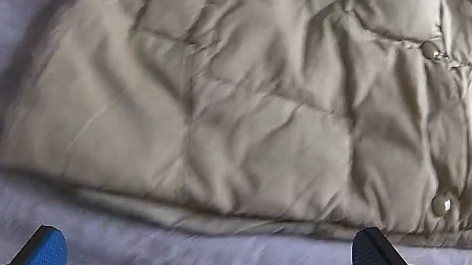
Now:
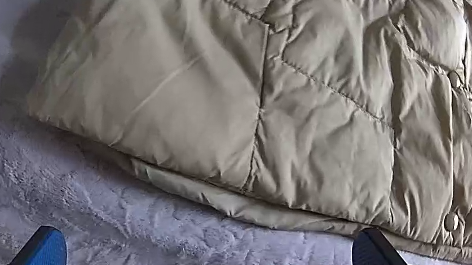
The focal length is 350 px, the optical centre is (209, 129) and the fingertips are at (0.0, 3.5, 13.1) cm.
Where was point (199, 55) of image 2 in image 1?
[125, 89]
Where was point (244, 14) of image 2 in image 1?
[169, 40]
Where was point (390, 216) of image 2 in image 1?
[347, 211]
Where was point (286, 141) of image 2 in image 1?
[214, 152]
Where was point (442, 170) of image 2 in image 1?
[412, 152]
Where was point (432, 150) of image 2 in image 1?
[398, 133]
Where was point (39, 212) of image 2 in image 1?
[23, 237]
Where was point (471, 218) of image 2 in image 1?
[466, 197]
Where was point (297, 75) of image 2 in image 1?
[221, 87]
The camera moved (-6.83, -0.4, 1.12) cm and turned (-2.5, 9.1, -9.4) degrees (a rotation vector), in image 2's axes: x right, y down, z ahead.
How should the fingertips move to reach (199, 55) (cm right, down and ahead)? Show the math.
Match in image 1: (125, 89)
Lens distortion: small
Corrected for the turn = (125, 89) rotated by (2.5, -9.1, 9.4) degrees = (72, 52)
Shift in x = 72 − 199 = -127 px
Pixels from centre = 72 − 209 = -137 px
Depth = (focal length × move right − pixels from centre × move ahead) ÷ shift = (350 × (-6.83) − (-137) × 1.12) ÷ (-127) = (-2390.5 − (-153.44)) ÷ (-127) = -2237.06 ÷ (-127) = 17.6 cm
Right of the camera = (x − centre x) × depth ÷ focal length = (199 − 209) × 17.6 ÷ 350 = -0.5 cm
Down from the camera = (y − centre y) × depth ÷ focal length = (55 − 129) × 17.6 ÷ 350 = -3.7 cm
Offset = (right, down, depth) − fingertips = (-0.5, -3.7, 17.6) − (0.0, 3.5, 13.1) = (-0.5, -7.2, 4.5) cm
Would closing now pinch that exact spot? no
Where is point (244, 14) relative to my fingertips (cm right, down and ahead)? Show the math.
Match in image 1: (169, 40)
Lens distortion: small
Corrected for the turn = (169, 40) rotated by (2.5, -9.1, 9.4) degrees = (128, 11)
Shift in x = 128 − 244 = -116 px
Pixels from centre = 128 − 209 = -81 px
Depth = (focal length × move right − pixels from centre × move ahead) ÷ shift = (350 × (-6.83) − (-81) × 1.12) ÷ (-116) = (-2390.5 − (-90.72)) ÷ (-116) = -2299.78 ÷ (-116) = 19.8 cm
Right of the camera ≈ 2.1 cm
Down from the camera ≈ -6.8 cm
Offset = (right, down, depth) − fingertips = (2.1, -6.8, 19.8) − (0.0, 3.5, 13.1) = (2.1, -10.3, 6.7) cm
Would closing now pinch that exact spot? no
